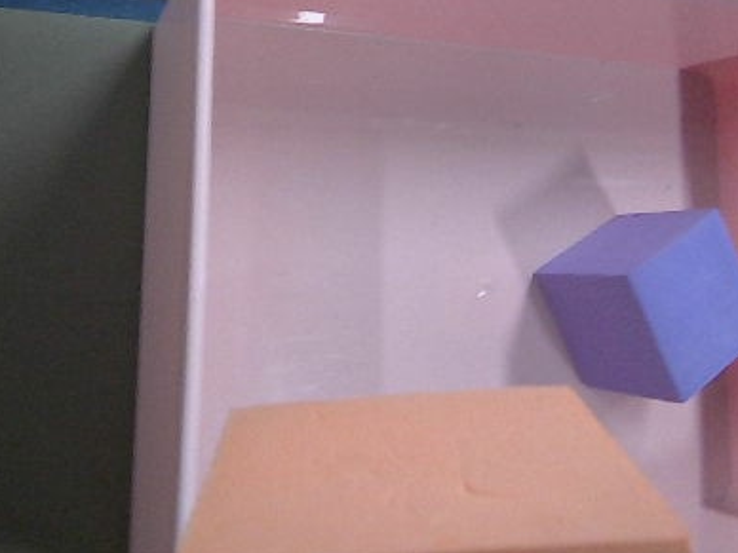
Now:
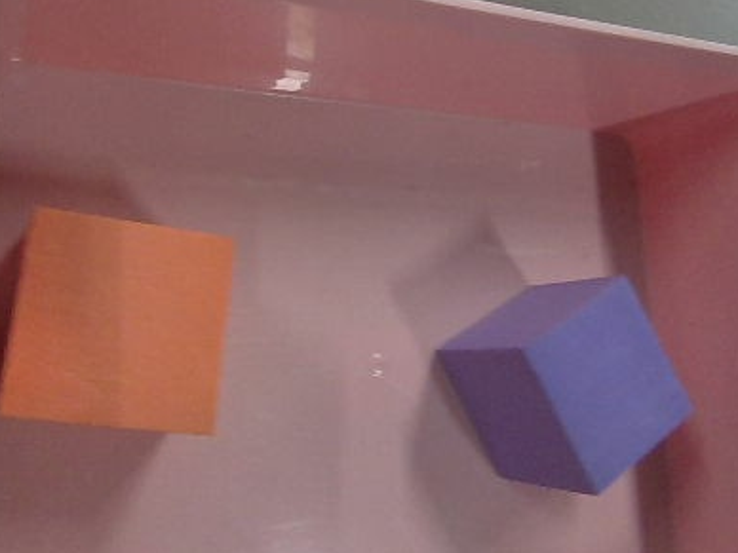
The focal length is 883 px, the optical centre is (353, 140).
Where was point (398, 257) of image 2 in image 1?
[503, 189]
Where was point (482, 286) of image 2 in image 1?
[575, 214]
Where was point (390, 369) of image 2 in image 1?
[495, 290]
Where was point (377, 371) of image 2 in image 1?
[484, 291]
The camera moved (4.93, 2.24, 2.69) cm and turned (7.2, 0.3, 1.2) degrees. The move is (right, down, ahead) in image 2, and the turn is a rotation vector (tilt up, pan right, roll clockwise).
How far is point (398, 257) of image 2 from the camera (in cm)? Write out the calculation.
Match in image 1: (503, 189)
Lens distortion: small
With the camera's turn undone = (503, 189) rotated by (-7.2, -0.3, -1.2) degrees = (503, 298)
Parallax in x = 503 − 398 = 105 px
Pixels from centre = 503 − 353 = 150 px
Depth = (focal length × move right − pixels from centre × move ahead) ÷ parallax = (883 × 4.93 − 150 × 2.69) ÷ 105 = (4353.19 − 403.5) ÷ 105 = 3949.69 ÷ 105 = 37.6 cm
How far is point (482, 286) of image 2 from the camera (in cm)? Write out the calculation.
Match in image 1: (575, 214)
Lens distortion: small
With the camera's turn undone = (575, 214) rotated by (-7.2, -0.3, -1.2) degrees = (577, 323)
Parallax in x = 577 − 482 = 95 px
Pixels from centre = 577 − 353 = 224 px
Depth = (focal length × move right − pixels from centre × move ahead) ÷ parallax = (883 × 4.93 − 224 × 2.69) ÷ 95 = (4353.19 − 602.56) ÷ 95 = 3750.63 ÷ 95 = 39.5 cm
